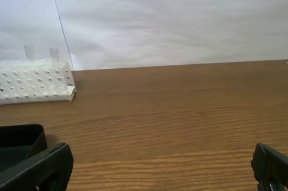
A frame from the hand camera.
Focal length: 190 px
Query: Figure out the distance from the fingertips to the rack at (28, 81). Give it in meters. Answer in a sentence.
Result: The distance from the fingertips to the rack at (28, 81) is 0.448 m.
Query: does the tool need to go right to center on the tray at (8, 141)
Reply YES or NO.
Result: NO.
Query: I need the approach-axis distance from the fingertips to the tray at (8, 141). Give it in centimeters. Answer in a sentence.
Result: The gripper's remaining advance to be level with the tray at (8, 141) is 13.9 cm.
